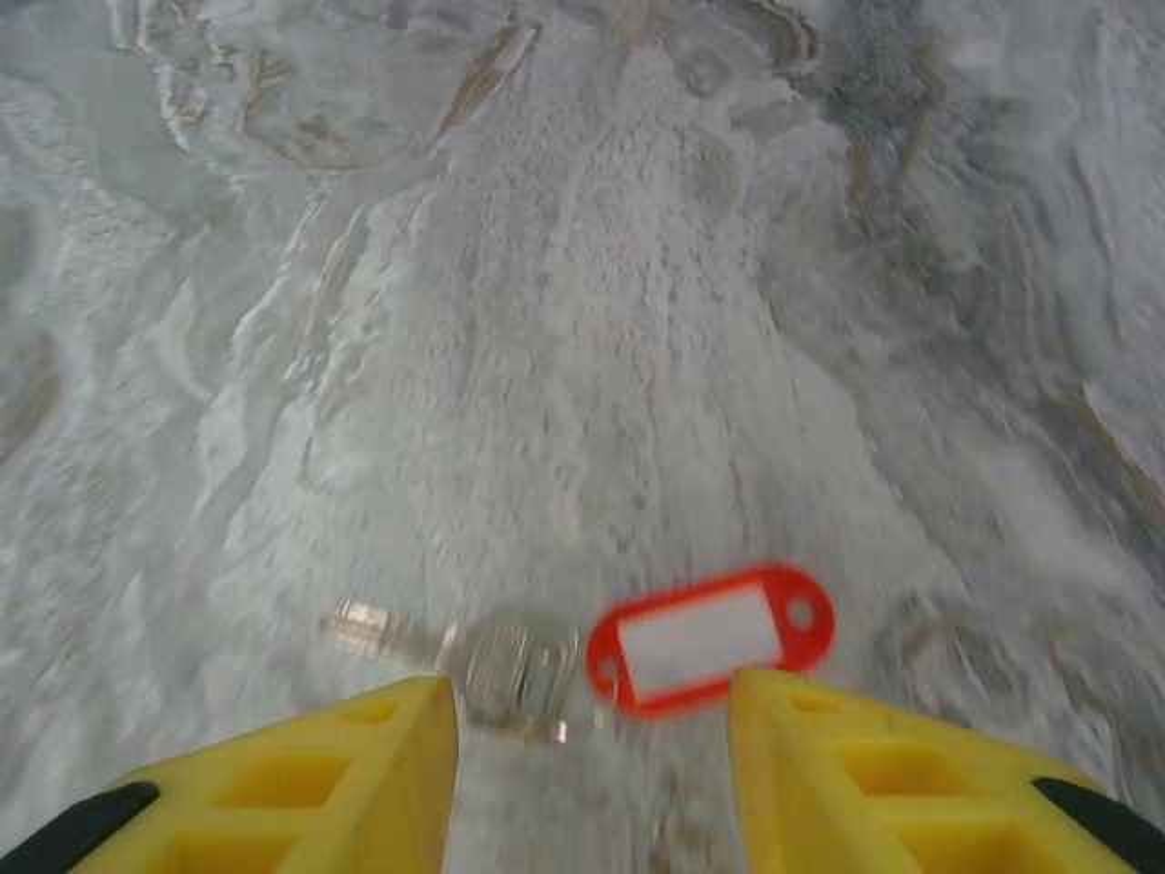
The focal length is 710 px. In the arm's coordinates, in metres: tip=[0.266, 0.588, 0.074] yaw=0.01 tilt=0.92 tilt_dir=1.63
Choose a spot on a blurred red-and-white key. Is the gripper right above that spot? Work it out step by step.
Blurred red-and-white key: at (701, 638)
Going straight down, the gripper lands at: (609, 735)
Error right in the picture ~ 0.018 m
Error up in the picture ~ 0.017 m
Picture right, in the arm's axes = (cos(yaw), sin(yaw)) = (cos(0.01), sin(0.01)) = (1.000, 0.010)
Picture up, in the arm's axes = (-sin(yaw), cos(yaw)) = (-0.010, 1.000)
Move = error right * picture right + error up * picture up = 0.018 * (1.000, 0.010) + 0.017 * (-0.010, 1.000) = (0.018, 0.017) m
New position = tip + move = (0.266, 0.588) + (0.018, 0.017) = (0.284, 0.605) m
Length of the move = sqrt(0.018**2 + 0.017**2) = 0.025 m
Lined up (within 0.02 m)? 0.025 >= 0.02, so no
